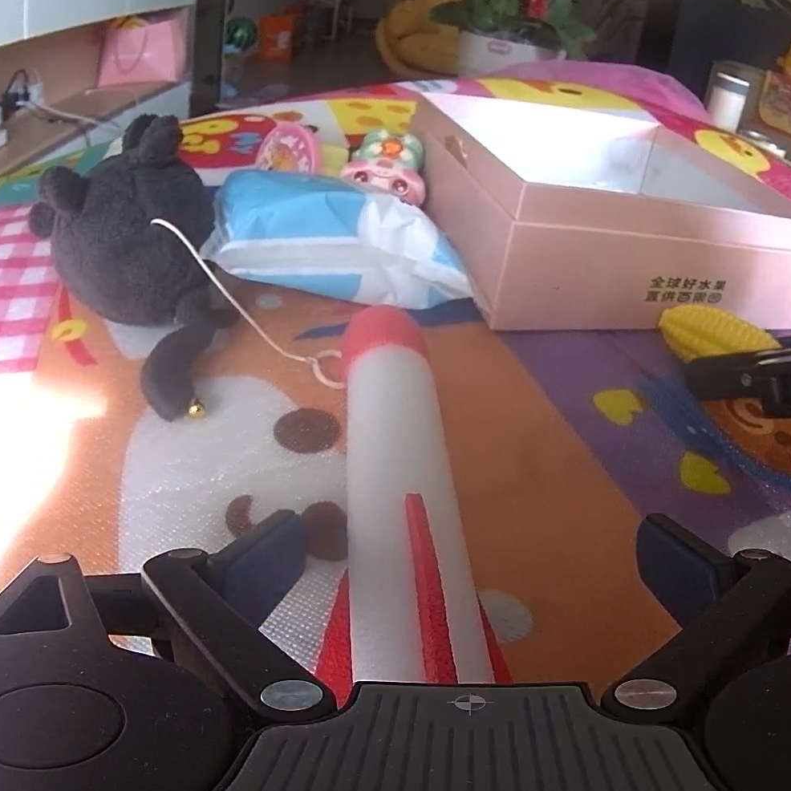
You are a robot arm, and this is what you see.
For the blue-and-white tissue pack, is its width over 8 centimeters?
[1] No
[2] Yes
1
What is the direct line distance between the white pot at (x=481, y=54) and the pink bag at (x=143, y=50)?
[1] 70.8 centimeters
[2] 138.5 centimeters
2
farther from camera: the white pot or the pink box at (x=584, y=221)?
[1] the white pot
[2] the pink box
1
